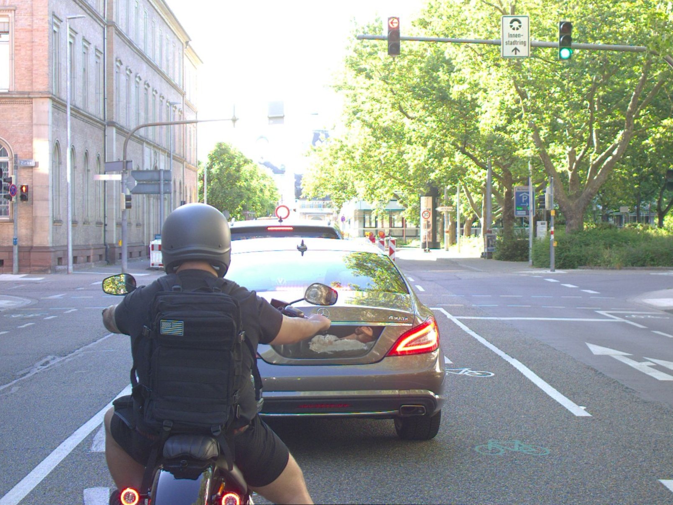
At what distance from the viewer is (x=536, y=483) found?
28.8 ft

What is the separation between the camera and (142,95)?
66.6 meters

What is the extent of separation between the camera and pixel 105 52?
188ft

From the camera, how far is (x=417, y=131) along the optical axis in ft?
249

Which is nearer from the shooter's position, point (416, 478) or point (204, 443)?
point (204, 443)

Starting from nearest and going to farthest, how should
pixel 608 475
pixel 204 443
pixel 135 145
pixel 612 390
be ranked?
pixel 204 443, pixel 608 475, pixel 612 390, pixel 135 145

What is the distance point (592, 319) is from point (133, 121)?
4117 centimetres

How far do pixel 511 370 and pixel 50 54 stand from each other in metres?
35.5

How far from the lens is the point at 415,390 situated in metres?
9.15

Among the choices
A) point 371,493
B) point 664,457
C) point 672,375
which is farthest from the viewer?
point 672,375

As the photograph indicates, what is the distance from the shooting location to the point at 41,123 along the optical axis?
48.3 meters

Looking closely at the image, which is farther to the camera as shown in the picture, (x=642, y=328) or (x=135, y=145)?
(x=135, y=145)

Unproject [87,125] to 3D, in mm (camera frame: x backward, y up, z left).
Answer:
(-53294, 4678, 9209)

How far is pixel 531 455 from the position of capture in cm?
972

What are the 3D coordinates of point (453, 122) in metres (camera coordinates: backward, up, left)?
(-70.15, 6.28, -5.70)

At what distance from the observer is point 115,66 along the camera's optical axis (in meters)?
59.9

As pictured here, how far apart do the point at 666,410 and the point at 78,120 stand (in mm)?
41261

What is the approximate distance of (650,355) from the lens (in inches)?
705

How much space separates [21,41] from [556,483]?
42430 mm

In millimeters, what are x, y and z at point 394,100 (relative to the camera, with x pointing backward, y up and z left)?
(-76266, 7971, -3070)

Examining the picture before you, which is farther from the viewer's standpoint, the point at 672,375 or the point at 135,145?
the point at 135,145

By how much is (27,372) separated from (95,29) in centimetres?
4091

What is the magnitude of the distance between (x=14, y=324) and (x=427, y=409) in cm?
1570
